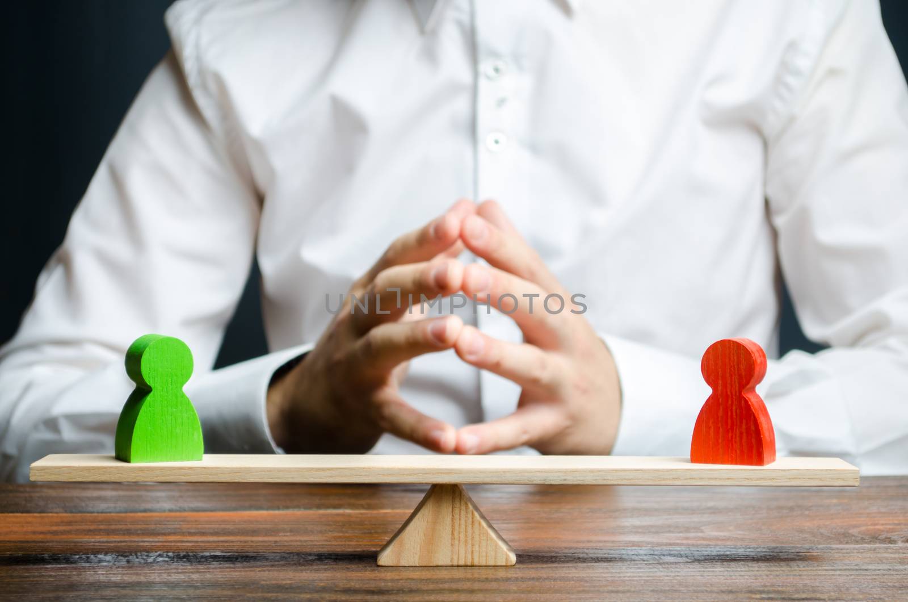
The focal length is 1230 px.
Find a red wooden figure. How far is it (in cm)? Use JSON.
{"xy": [734, 408], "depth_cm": 41.8}
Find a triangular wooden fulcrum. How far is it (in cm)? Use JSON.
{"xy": [446, 534], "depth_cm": 40.4}
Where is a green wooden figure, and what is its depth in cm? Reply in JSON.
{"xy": [158, 405], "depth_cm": 41.2}
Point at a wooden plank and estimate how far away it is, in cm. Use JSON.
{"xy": [444, 473], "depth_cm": 39.4}
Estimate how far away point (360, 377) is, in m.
0.547
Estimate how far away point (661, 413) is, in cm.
60.2
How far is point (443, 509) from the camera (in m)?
0.410
